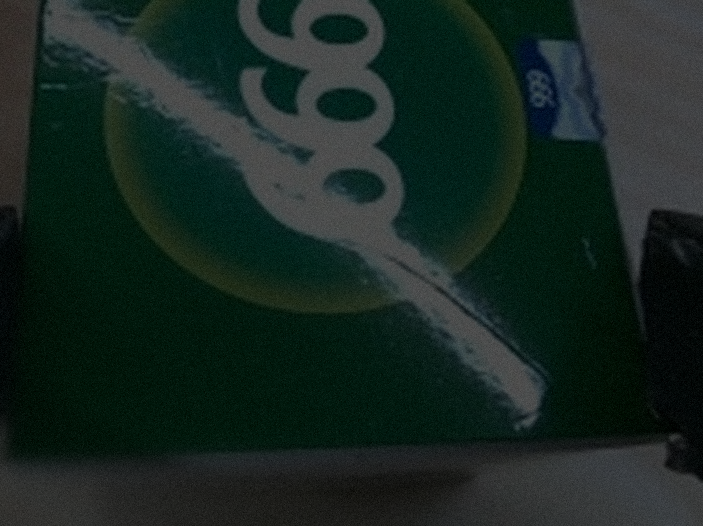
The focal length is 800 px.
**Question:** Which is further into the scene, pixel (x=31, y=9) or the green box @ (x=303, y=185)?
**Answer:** pixel (x=31, y=9)

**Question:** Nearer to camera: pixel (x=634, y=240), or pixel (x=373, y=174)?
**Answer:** pixel (x=373, y=174)

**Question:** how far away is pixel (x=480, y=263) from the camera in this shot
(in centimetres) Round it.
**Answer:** 10 cm

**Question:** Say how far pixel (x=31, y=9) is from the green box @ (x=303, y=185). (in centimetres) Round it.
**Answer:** 13 cm

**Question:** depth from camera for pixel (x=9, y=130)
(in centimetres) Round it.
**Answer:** 18 cm

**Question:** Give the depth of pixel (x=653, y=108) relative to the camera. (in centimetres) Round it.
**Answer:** 20 cm

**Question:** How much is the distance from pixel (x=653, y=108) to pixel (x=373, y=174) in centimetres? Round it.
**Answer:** 13 cm

